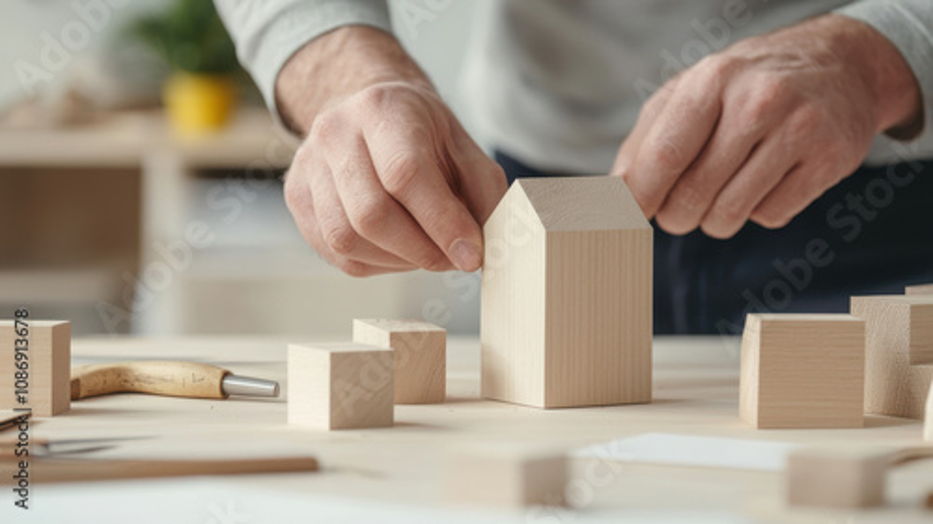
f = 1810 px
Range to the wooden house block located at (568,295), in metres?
around 0.903 metres

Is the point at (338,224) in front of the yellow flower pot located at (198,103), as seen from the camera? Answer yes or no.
yes

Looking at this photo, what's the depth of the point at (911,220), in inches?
around 51.3 inches

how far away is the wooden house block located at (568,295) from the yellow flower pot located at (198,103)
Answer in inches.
around 46.3 inches

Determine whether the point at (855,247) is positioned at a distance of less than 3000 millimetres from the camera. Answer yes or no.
yes

